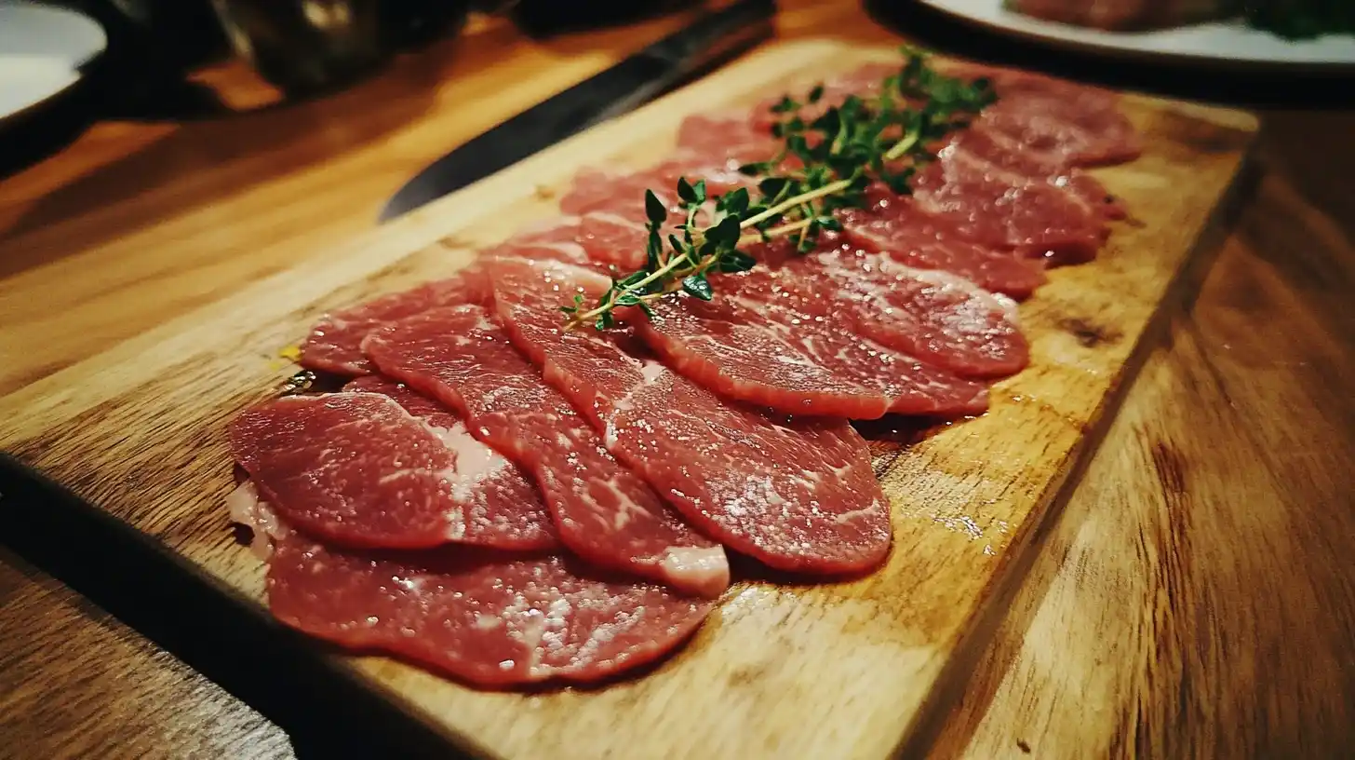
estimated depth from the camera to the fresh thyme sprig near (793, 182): 28.0 centimetres
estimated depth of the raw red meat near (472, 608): 18.3 centimetres
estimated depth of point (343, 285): 26.3 centimetres
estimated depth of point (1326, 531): 21.3 centimetres
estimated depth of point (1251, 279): 29.0 centimetres
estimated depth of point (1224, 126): 34.3 centimetres
